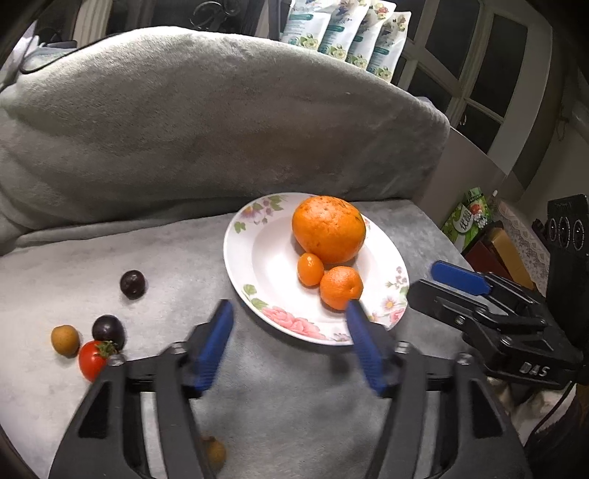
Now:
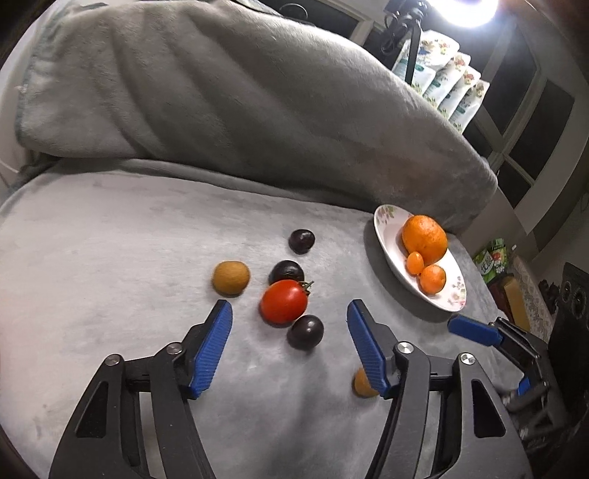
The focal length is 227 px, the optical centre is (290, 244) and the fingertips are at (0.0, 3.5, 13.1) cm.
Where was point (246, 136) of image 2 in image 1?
[70, 187]
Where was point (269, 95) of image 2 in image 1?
[65, 142]
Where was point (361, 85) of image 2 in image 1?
[143, 73]
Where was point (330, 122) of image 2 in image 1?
[127, 135]
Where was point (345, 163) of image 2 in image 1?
[173, 169]
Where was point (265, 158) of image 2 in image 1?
[98, 199]
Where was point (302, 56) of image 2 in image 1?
[70, 89]
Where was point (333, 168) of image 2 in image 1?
[166, 181]
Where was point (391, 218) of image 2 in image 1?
[278, 211]
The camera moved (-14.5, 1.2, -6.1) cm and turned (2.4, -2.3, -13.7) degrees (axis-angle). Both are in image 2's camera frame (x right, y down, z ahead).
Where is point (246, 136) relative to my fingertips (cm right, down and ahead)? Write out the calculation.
In image 1: (70, 187)
Lens distortion: too large to triangulate
Depth by eye ≈ 20.6 cm
Right of the camera ≈ -4.4 cm
Down from the camera ≈ -10.9 cm
Offset = (right, down, depth) - fingertips = (-4.4, -10.9, 20.6) - (0.0, 3.5, 13.1) = (-4.4, -14.4, 7.5) cm
Between the fingers? no
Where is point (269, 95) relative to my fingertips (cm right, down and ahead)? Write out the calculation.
In image 1: (65, 142)
Lens distortion: too large to triangulate
Depth by eye ≈ 17.5 cm
Right of the camera ≈ -1.9 cm
Down from the camera ≈ -13.7 cm
Offset = (right, down, depth) - fingertips = (-1.9, -13.7, 17.5) - (0.0, 3.5, 13.1) = (-1.9, -17.2, 4.4) cm
Between the fingers? no
